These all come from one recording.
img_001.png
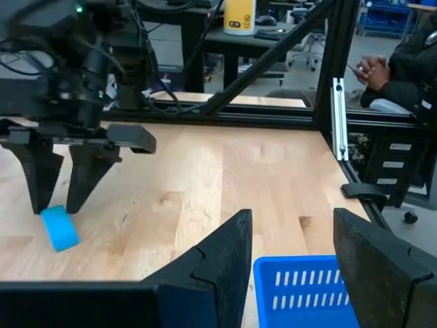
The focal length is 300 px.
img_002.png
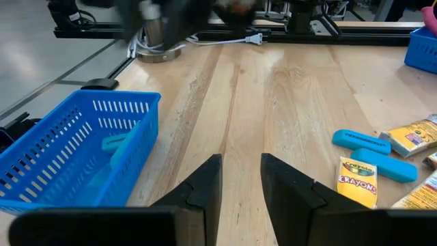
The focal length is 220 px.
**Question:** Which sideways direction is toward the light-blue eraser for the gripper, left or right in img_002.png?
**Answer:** right

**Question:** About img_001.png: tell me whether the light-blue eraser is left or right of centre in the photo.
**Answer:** left

